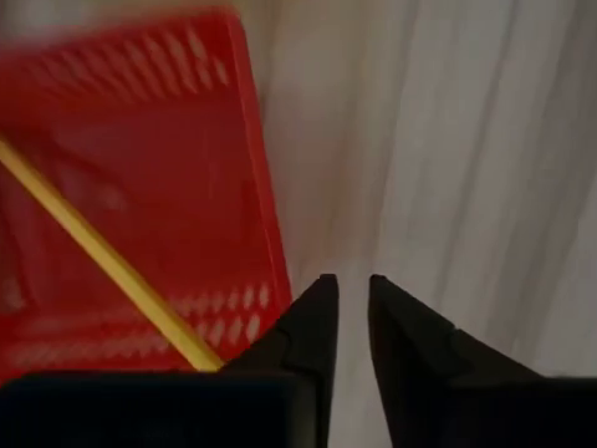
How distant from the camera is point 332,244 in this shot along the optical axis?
0.182m

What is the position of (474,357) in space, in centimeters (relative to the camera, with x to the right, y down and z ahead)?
(2.8, 2.1, 6.1)

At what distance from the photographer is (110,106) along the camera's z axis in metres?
0.168

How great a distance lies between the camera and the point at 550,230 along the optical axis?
0.170 m

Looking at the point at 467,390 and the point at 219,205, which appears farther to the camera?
the point at 219,205

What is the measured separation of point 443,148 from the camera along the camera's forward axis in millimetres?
170

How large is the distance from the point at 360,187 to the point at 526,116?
76mm

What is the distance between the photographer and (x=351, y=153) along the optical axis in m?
0.174

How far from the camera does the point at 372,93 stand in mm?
169

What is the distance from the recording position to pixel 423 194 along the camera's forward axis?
0.570ft

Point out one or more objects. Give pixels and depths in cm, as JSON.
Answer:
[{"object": "yellow pencil", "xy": [96, 249], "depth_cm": 15.3}, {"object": "red bin", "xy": [96, 187], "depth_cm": 18.1}]

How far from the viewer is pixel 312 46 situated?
169mm

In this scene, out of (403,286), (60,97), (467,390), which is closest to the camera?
(467,390)

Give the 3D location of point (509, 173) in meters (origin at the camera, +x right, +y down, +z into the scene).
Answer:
(0.091, -0.022, 0.168)

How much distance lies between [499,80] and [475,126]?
0.021 m

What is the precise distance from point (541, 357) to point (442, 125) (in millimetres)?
117

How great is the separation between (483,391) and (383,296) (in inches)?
1.66

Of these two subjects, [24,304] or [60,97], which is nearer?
[60,97]
